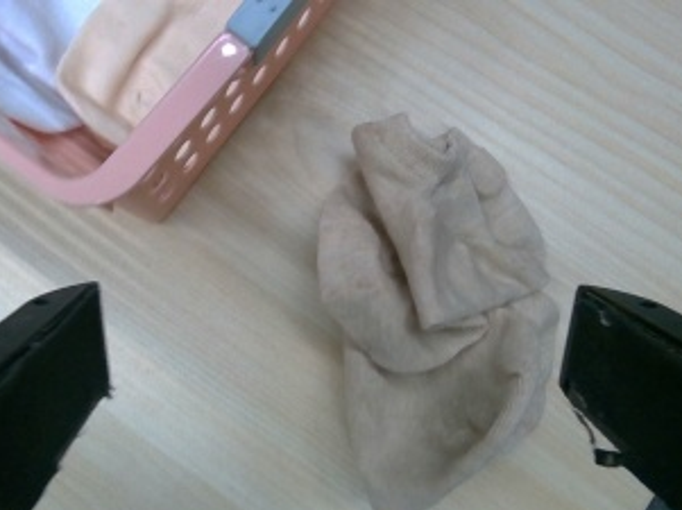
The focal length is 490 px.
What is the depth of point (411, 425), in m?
0.198
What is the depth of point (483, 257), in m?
0.204
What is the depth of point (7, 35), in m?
0.197
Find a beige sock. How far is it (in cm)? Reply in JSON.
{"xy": [431, 243], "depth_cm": 18.7}
